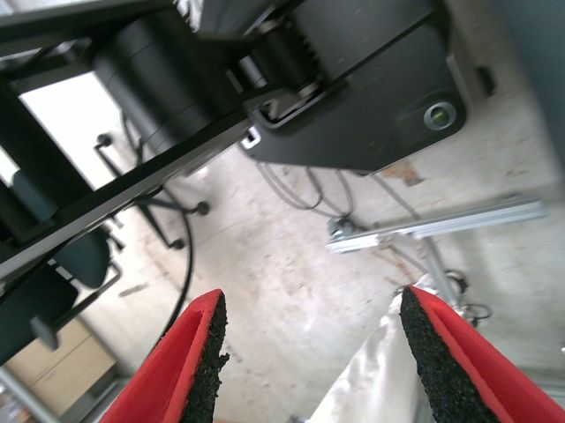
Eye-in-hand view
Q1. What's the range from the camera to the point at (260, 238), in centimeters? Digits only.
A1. 161.4

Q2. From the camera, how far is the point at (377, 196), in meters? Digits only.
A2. 1.182

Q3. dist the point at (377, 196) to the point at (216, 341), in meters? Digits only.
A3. 1.152

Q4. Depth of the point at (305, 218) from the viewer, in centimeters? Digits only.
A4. 141.0

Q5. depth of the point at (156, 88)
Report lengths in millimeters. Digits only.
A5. 346

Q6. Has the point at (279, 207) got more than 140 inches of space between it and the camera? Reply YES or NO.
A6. NO

